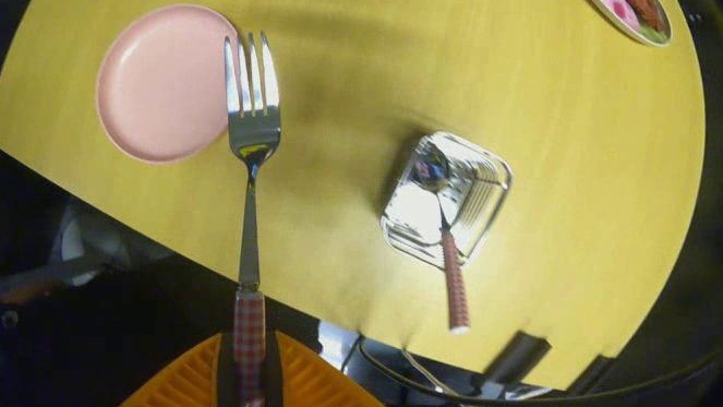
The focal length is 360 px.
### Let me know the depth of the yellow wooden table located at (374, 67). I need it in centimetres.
Approximately 35.0cm.

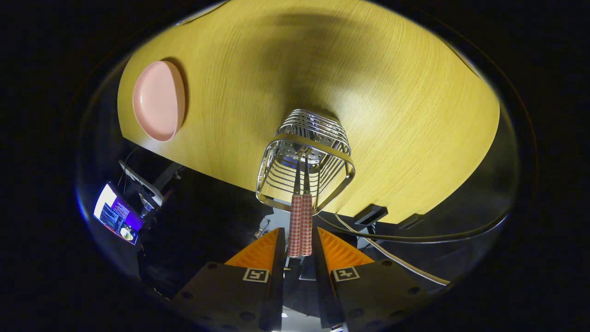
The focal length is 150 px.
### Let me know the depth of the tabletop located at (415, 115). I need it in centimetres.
Approximately 14.9cm.

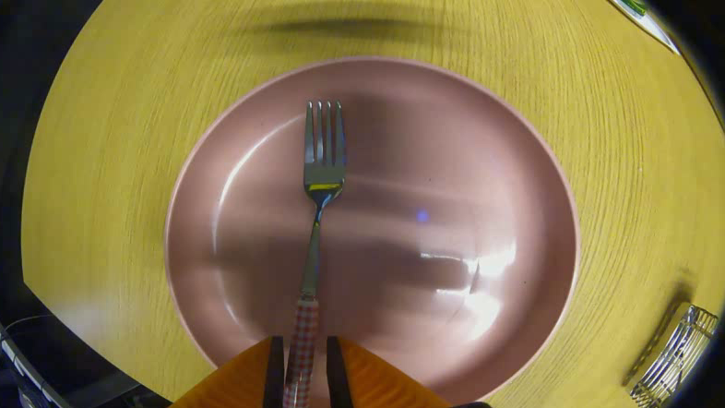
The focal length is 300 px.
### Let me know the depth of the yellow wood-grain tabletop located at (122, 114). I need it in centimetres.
Approximately 19.2cm.

